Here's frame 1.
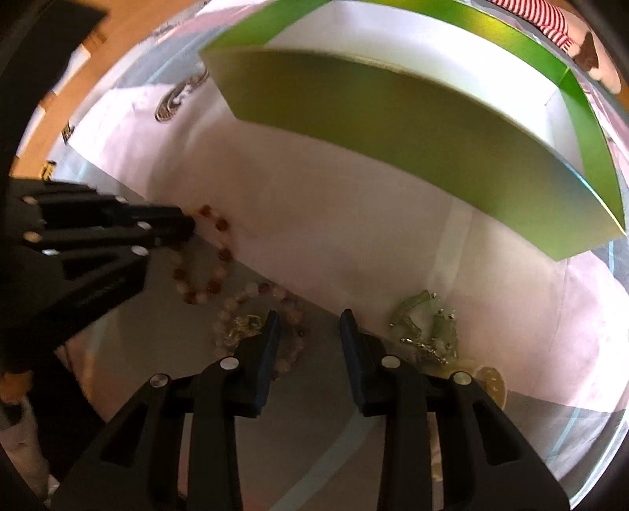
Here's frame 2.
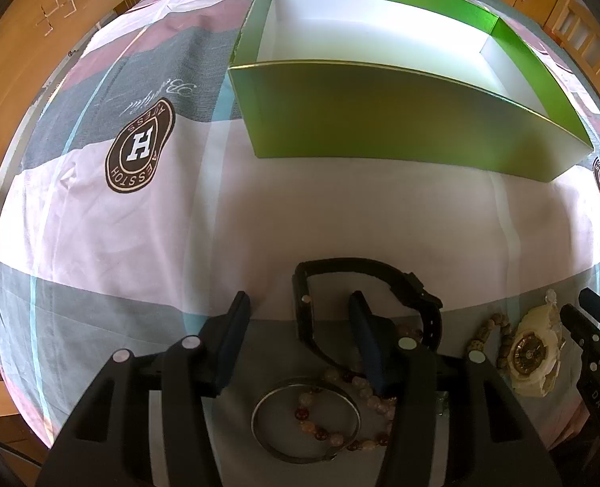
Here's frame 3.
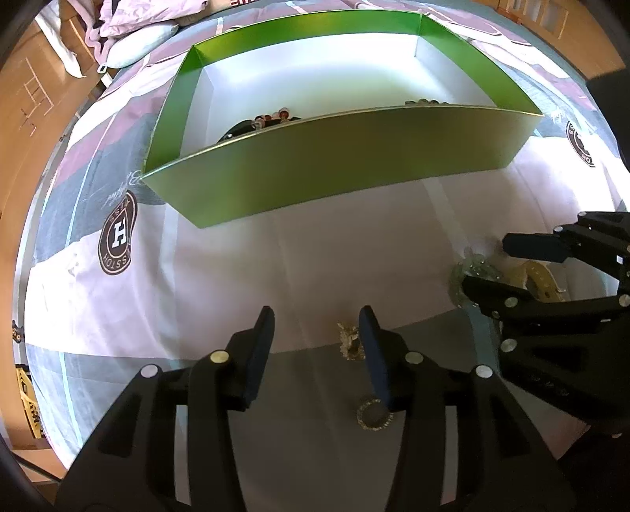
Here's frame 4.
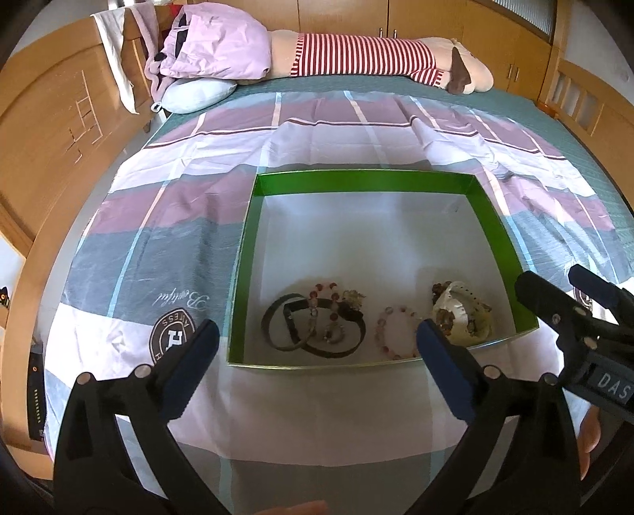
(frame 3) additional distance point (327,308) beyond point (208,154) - 3.9 centimetres
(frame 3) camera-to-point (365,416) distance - 11.8 centimetres
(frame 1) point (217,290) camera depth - 13.6 centimetres
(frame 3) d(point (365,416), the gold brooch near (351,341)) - 4.9 centimetres
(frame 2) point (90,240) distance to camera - 13.5 centimetres
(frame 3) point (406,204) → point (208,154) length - 13.0 centimetres
